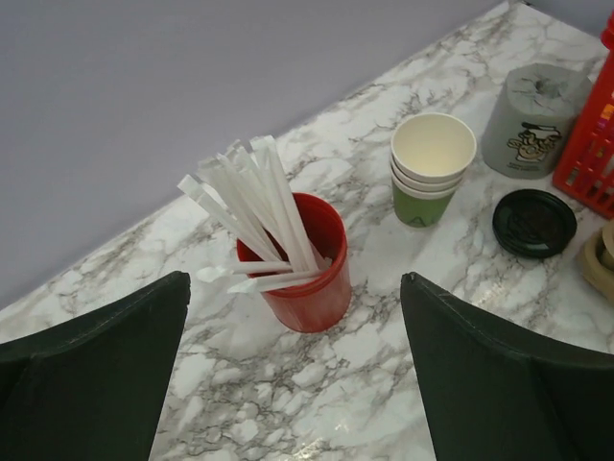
How much farther off is the spot at (52, 176) than the red straw cup at (309, 305)? Report lengths in cm. No need to be exact. About 8 centimetres.
Depth of the spot at (129, 396) from the viewer? Report lengths in cm. No need to be exact. About 10 centimetres.
The spot at (516, 153) nearer to the lens than the spot at (447, 395)? No.
What's farther from the viewpoint: the grey cup at (532, 119) or the spot at (416, 296)? The grey cup at (532, 119).
Find the distance between the spot at (250, 257) and the camera. Report lengths in cm. No need to be exact. About 39 centimetres.
What's the z-distance of the spot at (40, 202) from the camera? Report lengths in cm. No need to be exact. About 48 centimetres.
